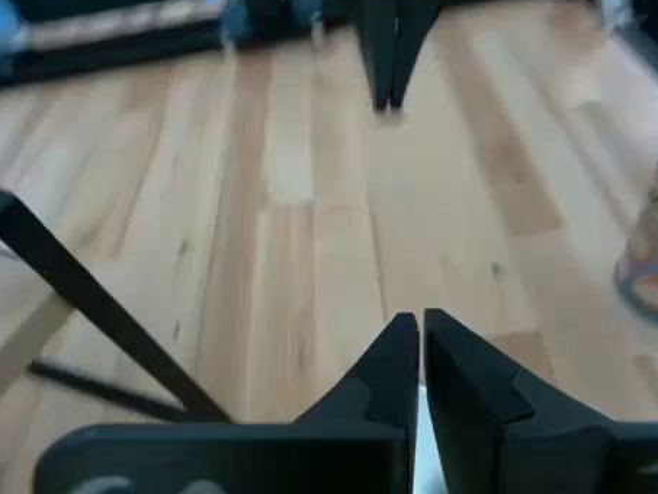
[INFO] the surface at [584, 295] z distance from camera (cm): 27.7
[INFO] camera range to the surface at [647, 302] (cm): 25.1
[INFO] the surface at [631, 336] camera range (cm): 25.3
[INFO] line length the surface at [631, 336] to the surface at [647, 302] (cm): 2.1
